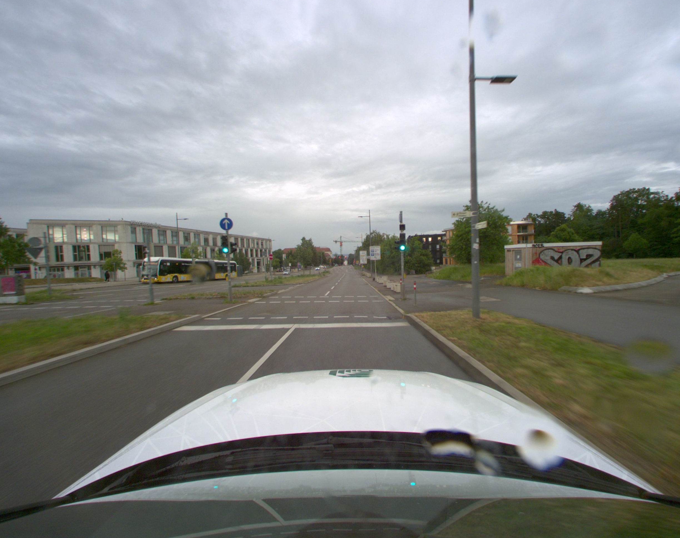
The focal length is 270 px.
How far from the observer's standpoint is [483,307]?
9176mm

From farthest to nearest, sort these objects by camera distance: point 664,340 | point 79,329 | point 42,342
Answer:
point 79,329 → point 42,342 → point 664,340

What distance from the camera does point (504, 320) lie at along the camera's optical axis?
6.58 meters

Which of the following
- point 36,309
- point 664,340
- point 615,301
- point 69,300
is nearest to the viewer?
point 664,340

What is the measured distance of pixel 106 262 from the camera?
163ft

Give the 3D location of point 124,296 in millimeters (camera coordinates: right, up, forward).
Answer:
(-13775, -1732, 17730)

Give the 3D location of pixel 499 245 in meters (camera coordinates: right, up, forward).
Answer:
(14.50, 2.07, 24.09)

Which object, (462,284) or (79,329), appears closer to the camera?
(79,329)

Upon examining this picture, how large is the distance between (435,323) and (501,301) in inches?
196

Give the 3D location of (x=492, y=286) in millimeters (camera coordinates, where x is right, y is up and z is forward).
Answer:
(9238, -1052, 16003)

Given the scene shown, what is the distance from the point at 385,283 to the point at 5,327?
19851mm

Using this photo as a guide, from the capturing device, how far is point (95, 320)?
25.4ft

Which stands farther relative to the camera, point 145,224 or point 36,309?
point 145,224

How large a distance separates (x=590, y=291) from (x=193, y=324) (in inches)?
593

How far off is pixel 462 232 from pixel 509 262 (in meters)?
4.80

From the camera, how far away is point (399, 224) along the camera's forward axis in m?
12.5

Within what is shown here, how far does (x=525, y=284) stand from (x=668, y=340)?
11.7 metres

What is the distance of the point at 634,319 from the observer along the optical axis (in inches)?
243

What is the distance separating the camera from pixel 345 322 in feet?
25.1

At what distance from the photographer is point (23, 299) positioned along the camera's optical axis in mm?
15161

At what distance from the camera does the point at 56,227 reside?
57.1 m

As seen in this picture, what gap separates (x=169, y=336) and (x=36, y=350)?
204 centimetres

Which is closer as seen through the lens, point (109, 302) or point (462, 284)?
point (109, 302)
